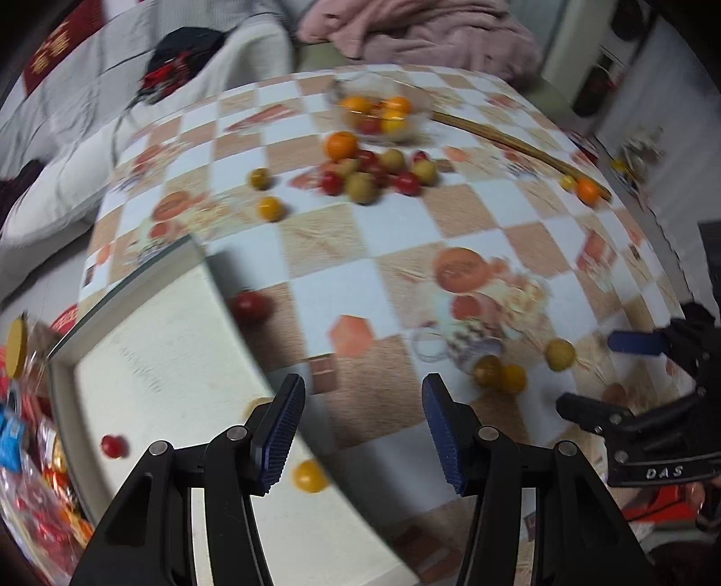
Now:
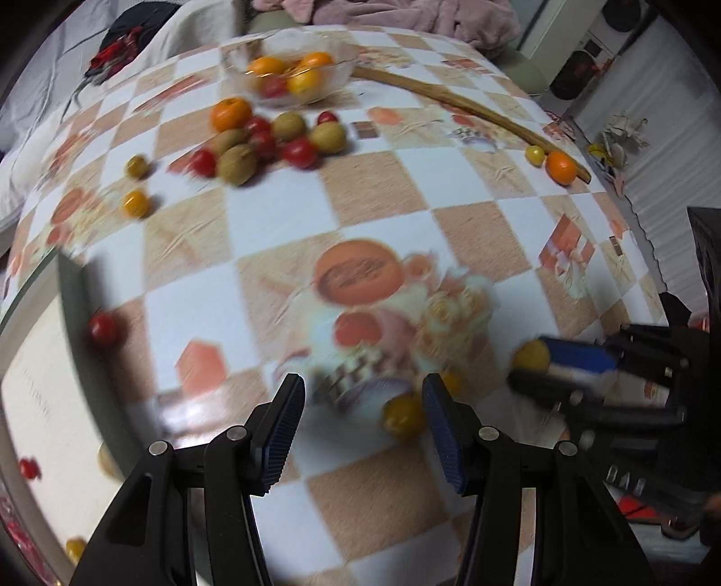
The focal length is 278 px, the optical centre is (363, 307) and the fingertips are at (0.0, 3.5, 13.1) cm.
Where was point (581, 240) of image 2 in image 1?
[605, 248]
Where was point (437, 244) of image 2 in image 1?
[508, 252]
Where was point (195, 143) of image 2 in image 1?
[310, 165]
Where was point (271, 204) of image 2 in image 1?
[392, 219]
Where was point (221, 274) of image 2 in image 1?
[363, 267]
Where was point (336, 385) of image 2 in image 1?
[457, 345]
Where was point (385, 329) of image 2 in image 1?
[483, 308]
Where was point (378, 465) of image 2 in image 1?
[485, 405]
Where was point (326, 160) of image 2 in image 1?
[424, 188]
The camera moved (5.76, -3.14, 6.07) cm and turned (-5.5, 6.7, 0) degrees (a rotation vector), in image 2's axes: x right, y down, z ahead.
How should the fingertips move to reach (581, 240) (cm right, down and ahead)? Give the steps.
Same point in image 1: (605, 248)
Lens distortion: too large to triangulate
Estimated depth ≈ 20.9 cm
Right of the camera ≈ 21.8 cm
Down from the camera ≈ -6.8 cm
Offset = (right, down, depth) - fingertips = (21.8, -6.8, 20.9) - (0.0, 3.5, 13.1) = (21.8, -10.3, 7.8) cm
Between the fingers? no
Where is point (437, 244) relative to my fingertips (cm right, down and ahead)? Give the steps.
Same point in image 1: (508, 252)
Lens distortion: too large to triangulate
Estimated depth ≈ 17.4 cm
Right of the camera ≈ 4.9 cm
Down from the camera ≈ -4.1 cm
Offset = (right, down, depth) - fingertips = (4.9, -4.1, 17.4) - (0.0, 3.5, 13.1) = (4.9, -7.6, 4.3) cm
Between the fingers? no
